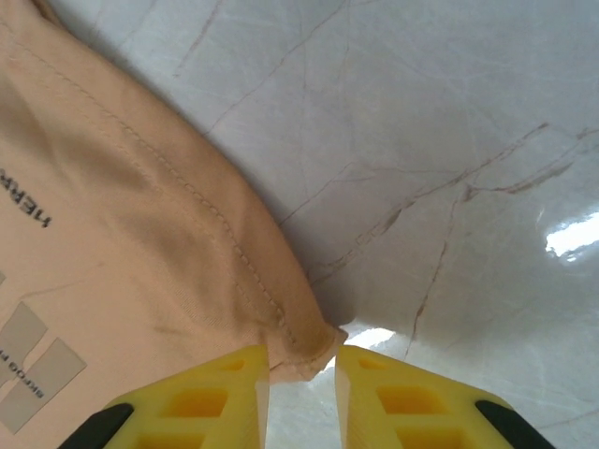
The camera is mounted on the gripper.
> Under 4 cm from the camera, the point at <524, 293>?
no
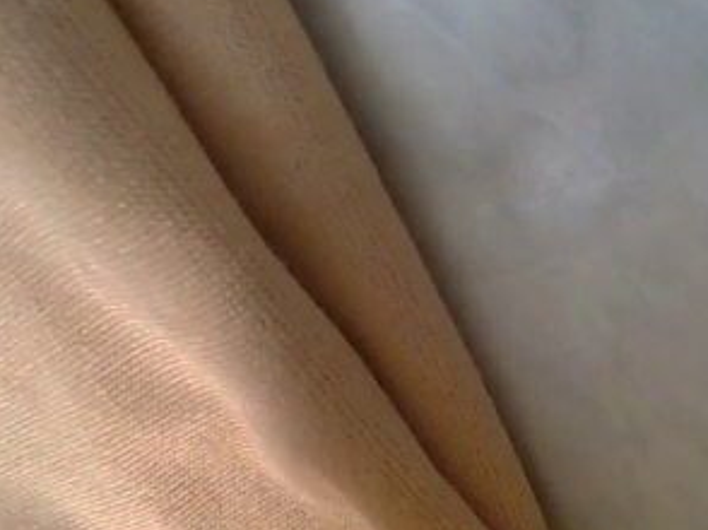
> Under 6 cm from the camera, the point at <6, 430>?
no
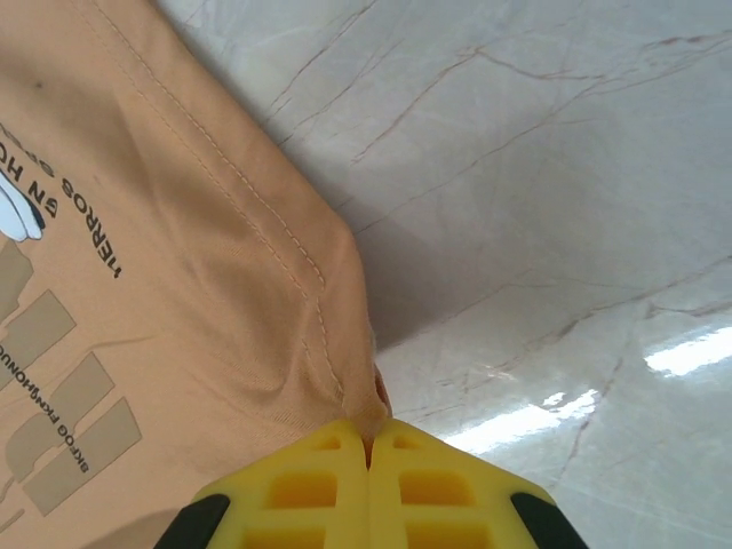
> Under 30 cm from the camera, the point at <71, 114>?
yes
